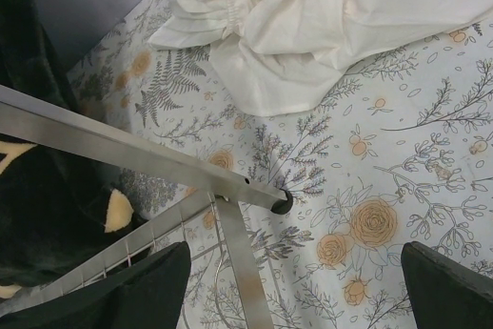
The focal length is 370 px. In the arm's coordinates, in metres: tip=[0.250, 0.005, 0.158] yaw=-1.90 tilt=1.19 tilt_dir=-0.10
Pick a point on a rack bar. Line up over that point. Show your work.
Rack bar: at (21, 116)
Going straight down, the gripper lands at: (403, 273)
Offset right in the picture: about -0.100 m
Offset up in the picture: about 0.057 m
Picture right, in the arm's axes = (cos(yaw), sin(yaw)) = (cos(-1.90), sin(-1.90)) = (-0.323, -0.946)
Picture up, in the arm's axes = (-sin(yaw), cos(yaw)) = (0.946, -0.323)
Move = offset right * picture right + offset up * picture up = -0.100 * (-0.323, -0.946) + 0.057 * (0.946, -0.323) = (0.086, 0.076) m
Target = tip + move = (0.250, 0.005) + (0.086, 0.076) = (0.336, 0.081) m
Distance to move = sqrt(0.086^2 + 0.076^2) = 0.115 m
Lined up to begin with (within 0.02 m)? 0.115 >= 0.02, so no
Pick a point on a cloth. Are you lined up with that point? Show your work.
Cloth: at (287, 30)
Going straight down, the gripper lands at: (403, 273)
Offset right in the picture: about -0.078 m
Offset up in the picture: about 0.218 m
Picture right, in the arm's axes = (cos(yaw), sin(yaw)) = (cos(-1.90), sin(-1.90)) = (-0.323, -0.946)
Picture up, in the arm's axes = (-sin(yaw), cos(yaw)) = (0.946, -0.323)
Move = offset right * picture right + offset up * picture up = -0.078 * (-0.323, -0.946) + 0.218 * (0.946, -0.323) = (0.231, 0.003) m
Target = tip + move = (0.250, 0.005) + (0.231, 0.003) = (0.481, 0.008) m
Distance to move = sqrt(0.231^2 + 0.003^2) = 0.231 m
Lined up (within 0.02 m)? 0.231 >= 0.02, so no
